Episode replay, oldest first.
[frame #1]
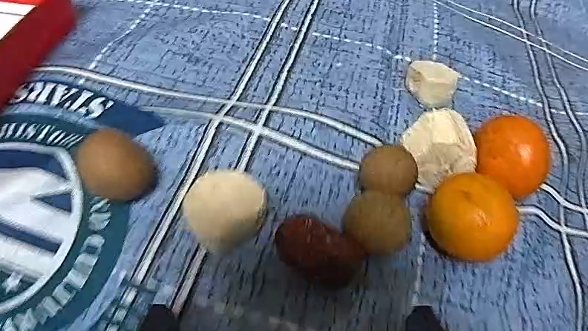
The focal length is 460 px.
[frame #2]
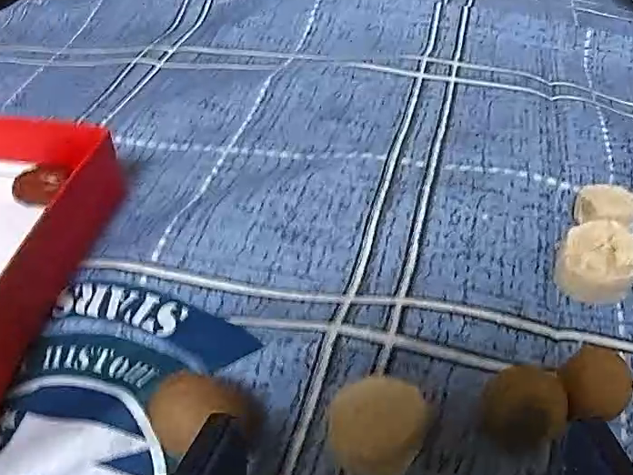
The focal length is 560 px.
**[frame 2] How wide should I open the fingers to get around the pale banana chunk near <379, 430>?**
25 mm.

